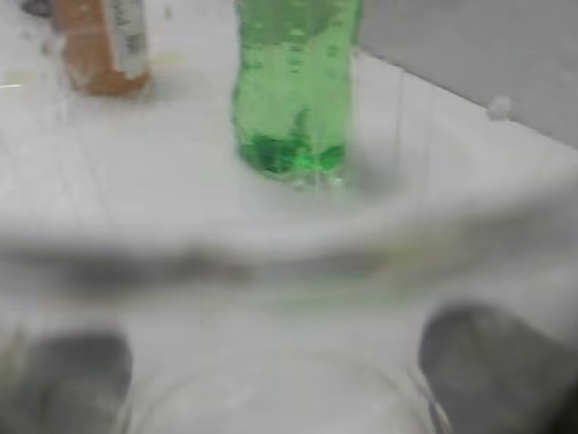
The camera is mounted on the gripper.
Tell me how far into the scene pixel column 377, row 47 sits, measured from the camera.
0.433 meters
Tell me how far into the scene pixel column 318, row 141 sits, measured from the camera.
0.293 meters
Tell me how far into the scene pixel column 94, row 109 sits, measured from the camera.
0.344 meters
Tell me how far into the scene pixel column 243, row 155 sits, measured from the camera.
0.312 meters
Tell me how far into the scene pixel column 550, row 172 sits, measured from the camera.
0.323 meters
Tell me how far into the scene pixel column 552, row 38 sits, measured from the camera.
0.336 meters
